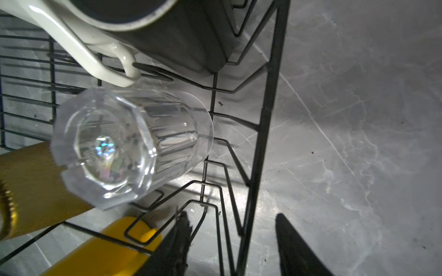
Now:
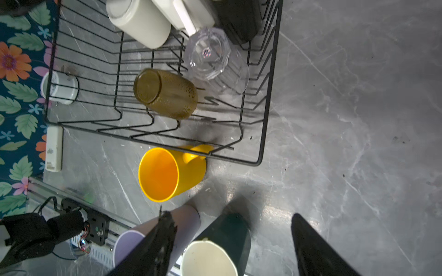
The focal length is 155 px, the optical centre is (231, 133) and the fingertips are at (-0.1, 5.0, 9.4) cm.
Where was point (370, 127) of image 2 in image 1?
[384, 221]
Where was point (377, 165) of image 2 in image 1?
[385, 270]
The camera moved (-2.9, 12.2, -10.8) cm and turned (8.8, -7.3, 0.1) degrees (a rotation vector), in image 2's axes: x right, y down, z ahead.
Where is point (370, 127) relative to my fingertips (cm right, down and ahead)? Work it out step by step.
Match in image 1: (384, 221)
Lens distortion: small
Corrected for the turn = (384, 221) rotated by (-8.8, 7.3, -0.1) degrees = (453, 275)
Shift in y = 275 − 127 = 148 px
Pixels from centre = 275 − 133 = 142 px
Depth = (focal length × move down − pixels from centre × move ahead) / shift = (155 × 12.2 − 142 × (-10.8)) / 148 = (1891 − (-1533.6)) / 148 = 3424.6 / 148 = 23.1 cm
Right of the camera = (x − centre x) × depth / focal length = (370 − 231) × 23.1 / 155 = 20.7 cm
Down from the camera = (y − centre y) × depth / focal length = (127 − 133) × 23.1 / 155 = -0.9 cm
Offset = (right, down, depth) − fingertips = (20.7, -0.9, 23.1) − (-0.1, 5.0, 9.4) = (20.8, -5.9, 13.7) cm
Between the fingers? no
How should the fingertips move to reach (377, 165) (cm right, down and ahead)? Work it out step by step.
Match in image 1: (385, 270)
Lens distortion: small
Corrected for the turn = (385, 270) rotated by (-8.8, 7.3, -0.1) degrees = (469, 352)
Shift in y = 352 − 165 = 187 px
Pixels from centre = 352 − 133 = 219 px
Depth = (focal length × move down − pixels from centre × move ahead) / shift = (155 × 12.2 − 219 × (-10.8)) / 187 = (1891 − (-2365.2)) / 187 = 4256.2 / 187 = 22.8 cm
Right of the camera ≈ 21.4 cm
Down from the camera ≈ 4.5 cm
Offset = (right, down, depth) − fingertips = (21.4, 4.5, 22.8) − (-0.1, 5.0, 9.4) = (21.5, -0.5, 13.4) cm
Between the fingers? no
